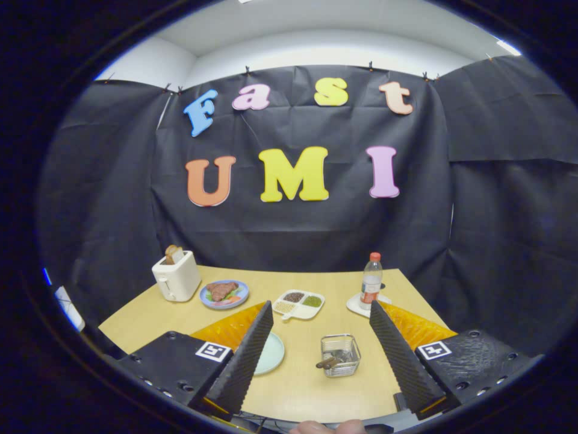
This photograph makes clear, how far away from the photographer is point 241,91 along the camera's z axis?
3.387 feet

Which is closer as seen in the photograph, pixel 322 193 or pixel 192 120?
pixel 322 193

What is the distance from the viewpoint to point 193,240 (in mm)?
1123

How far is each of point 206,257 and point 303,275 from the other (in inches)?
25.25

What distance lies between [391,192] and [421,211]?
21.8cm

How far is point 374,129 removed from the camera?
925mm

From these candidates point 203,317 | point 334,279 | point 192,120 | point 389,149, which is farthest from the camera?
point 192,120

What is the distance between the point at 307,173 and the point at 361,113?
53.7cm

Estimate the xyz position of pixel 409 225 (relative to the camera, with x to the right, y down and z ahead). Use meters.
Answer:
(0.660, 0.050, 0.922)

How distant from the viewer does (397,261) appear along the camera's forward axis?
3.115ft

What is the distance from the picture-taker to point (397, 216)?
3.088ft

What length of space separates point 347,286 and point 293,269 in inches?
15.13

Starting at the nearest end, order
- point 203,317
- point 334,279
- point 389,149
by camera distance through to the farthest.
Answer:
point 203,317, point 334,279, point 389,149

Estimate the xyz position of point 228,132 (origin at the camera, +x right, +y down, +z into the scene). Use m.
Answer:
(-0.405, -0.599, 1.070)

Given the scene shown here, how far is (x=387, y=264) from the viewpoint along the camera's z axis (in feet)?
3.16

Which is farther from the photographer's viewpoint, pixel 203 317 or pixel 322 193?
pixel 322 193

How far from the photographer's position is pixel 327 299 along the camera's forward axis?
2.091 feet

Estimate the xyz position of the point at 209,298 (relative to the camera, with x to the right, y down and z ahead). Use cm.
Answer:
(-32.2, 34.4, 63.7)

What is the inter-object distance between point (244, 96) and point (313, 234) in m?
1.12

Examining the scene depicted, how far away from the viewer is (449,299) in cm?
73.9

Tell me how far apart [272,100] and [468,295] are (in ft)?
5.69

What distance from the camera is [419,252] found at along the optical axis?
0.90 meters

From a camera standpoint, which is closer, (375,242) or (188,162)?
(375,242)
